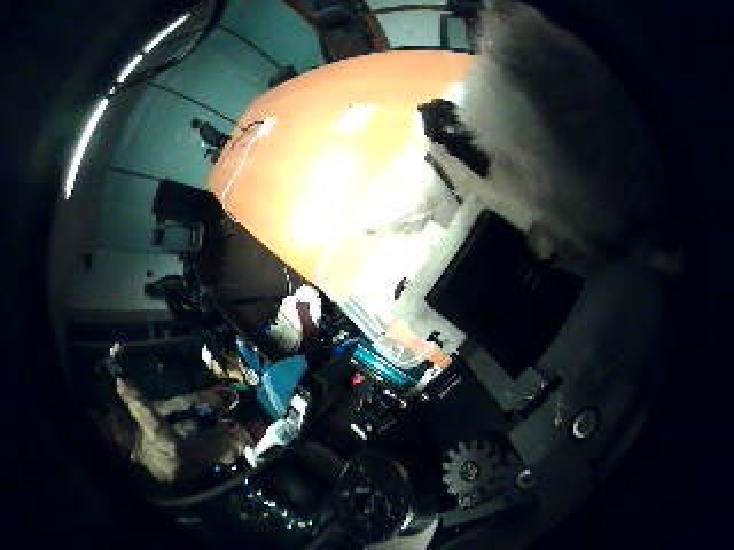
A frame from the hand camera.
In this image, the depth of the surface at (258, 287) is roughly 82.6 in.
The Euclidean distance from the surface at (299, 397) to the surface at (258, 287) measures 78.7 in.
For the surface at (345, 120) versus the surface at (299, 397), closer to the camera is the surface at (299, 397).
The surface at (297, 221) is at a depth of 26.9 in.
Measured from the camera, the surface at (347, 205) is 23.1 in away.
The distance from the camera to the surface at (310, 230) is 25.5 in.
